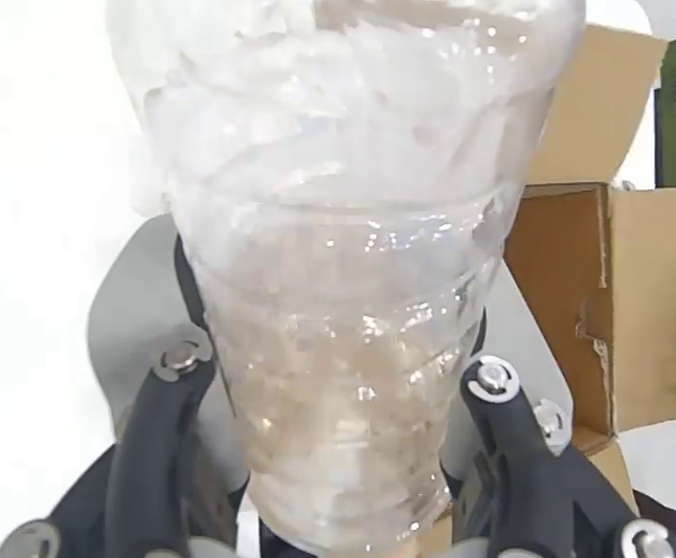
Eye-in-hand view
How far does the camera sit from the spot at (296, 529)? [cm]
approximately 12.5 cm
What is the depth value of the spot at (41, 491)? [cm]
approximately 39.3 cm
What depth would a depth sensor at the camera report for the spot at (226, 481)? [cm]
approximately 9.8 cm
